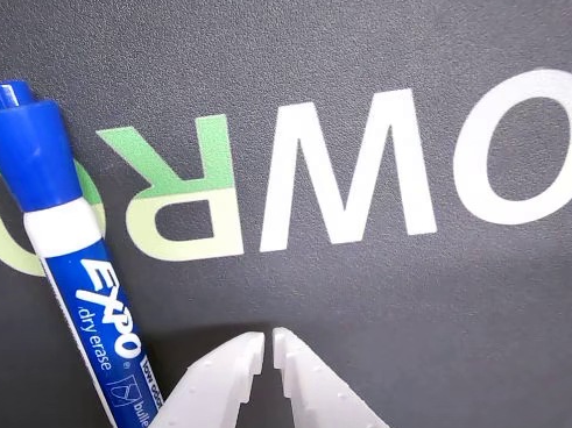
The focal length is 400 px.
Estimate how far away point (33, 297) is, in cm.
12.6
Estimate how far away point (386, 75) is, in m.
0.099
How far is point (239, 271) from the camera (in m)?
0.122
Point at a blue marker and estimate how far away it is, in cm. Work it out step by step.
Position in the image: (77, 262)
Opposite edges: (46, 270), (105, 243)
Span in pixels = √((105 − 46)² + (270 − 243)²) = 65 px
True span ≈ 1.6 cm
Distance = focal length × true span ÷ span in pixels = 400 × 1.6 ÷ 65 = 9.8 cm
